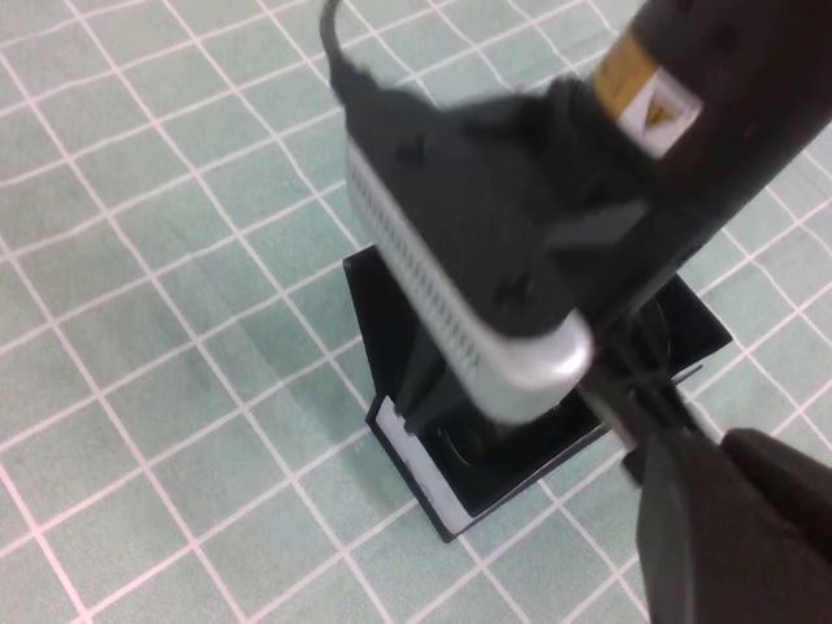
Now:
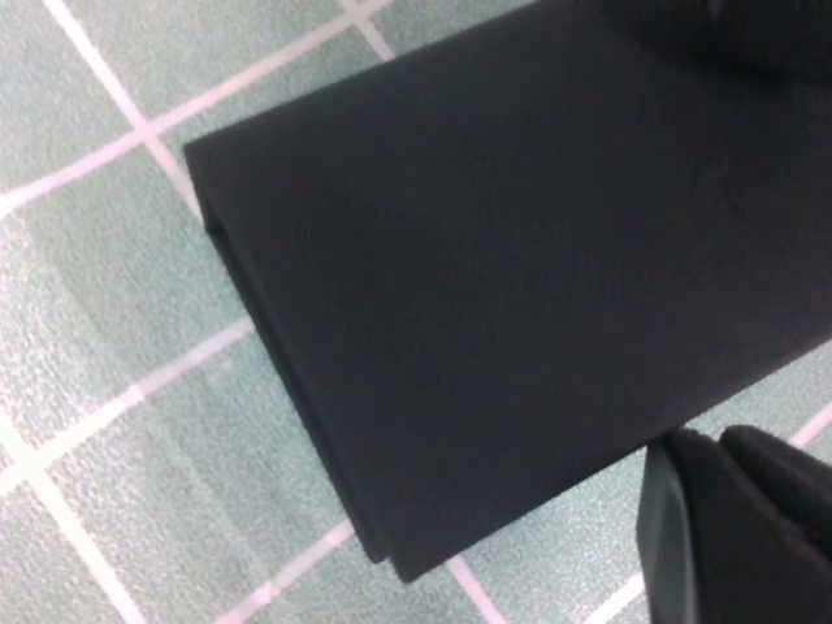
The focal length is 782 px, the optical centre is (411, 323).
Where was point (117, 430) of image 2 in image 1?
[327, 463]
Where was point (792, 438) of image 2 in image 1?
[603, 477]
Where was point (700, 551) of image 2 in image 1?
on the gripper
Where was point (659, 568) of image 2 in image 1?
on the gripper
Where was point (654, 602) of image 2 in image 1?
on the gripper
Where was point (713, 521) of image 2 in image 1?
on the gripper
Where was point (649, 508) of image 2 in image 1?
on the gripper
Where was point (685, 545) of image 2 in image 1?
on the gripper
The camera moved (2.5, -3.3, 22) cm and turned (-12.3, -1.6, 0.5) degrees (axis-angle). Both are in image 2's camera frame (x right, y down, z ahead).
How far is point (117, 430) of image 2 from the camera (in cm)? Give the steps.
In image 1: (327, 463)
Lens distortion: small
With the camera's turn undone = (327, 463) rotated by (12.3, 1.6, -0.5) degrees = (351, 294)
Parallax in x = 351 − 117 = 234 px
Pixels from centre = 351 − 411 = -60 px
Depth = (focal length × move right − pixels from centre × move ahead) ÷ parallax = (782 × 2.5 − (-60) × 22) ÷ 234 = (1955 − (-1320)) ÷ 234 = 3275 ÷ 234 = 14.0 cm
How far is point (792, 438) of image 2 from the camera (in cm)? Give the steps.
In image 1: (603, 477)
Lens distortion: small
With the camera's turn undone = (603, 477) rotated by (12.3, 1.6, -0.5) degrees = (623, 306)
Parallax in x = 623 − 792 = -169 px
Pixels from centre = 623 − 411 = 212 px
Depth = (focal length × move right − pixels from centre × move ahead) ÷ parallax = (782 × 2.5 − 212 × 22) ÷ (-169) = (1955 − 4664) ÷ (-169) = -2709 ÷ (-169) = 16.0 cm
